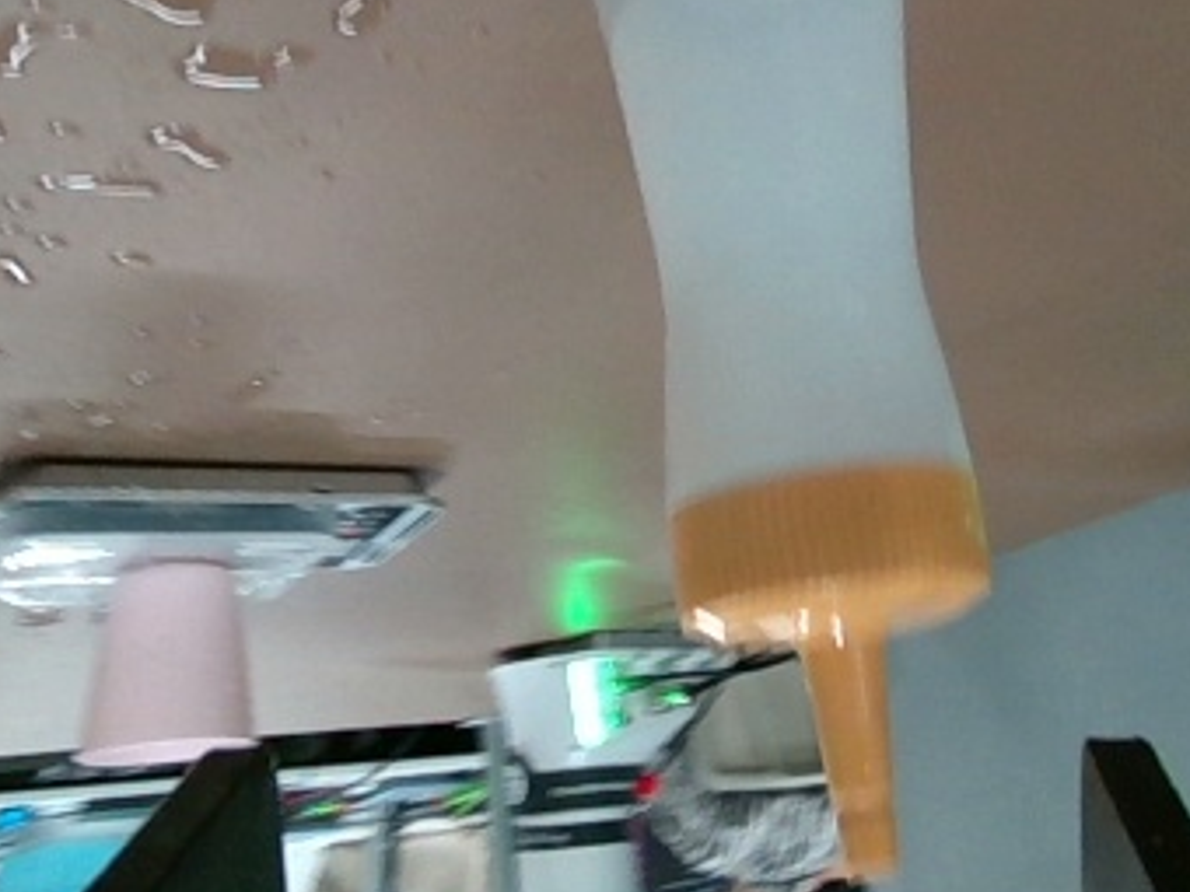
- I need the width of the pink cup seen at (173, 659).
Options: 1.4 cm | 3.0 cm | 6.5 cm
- 6.5 cm
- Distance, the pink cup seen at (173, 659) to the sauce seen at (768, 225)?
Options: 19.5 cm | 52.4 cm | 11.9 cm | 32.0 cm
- 52.4 cm
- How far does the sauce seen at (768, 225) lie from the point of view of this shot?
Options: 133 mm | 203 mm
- 203 mm
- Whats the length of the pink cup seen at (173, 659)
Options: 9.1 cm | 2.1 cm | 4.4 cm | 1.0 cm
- 9.1 cm
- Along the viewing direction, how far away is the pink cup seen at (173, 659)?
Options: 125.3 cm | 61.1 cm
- 61.1 cm
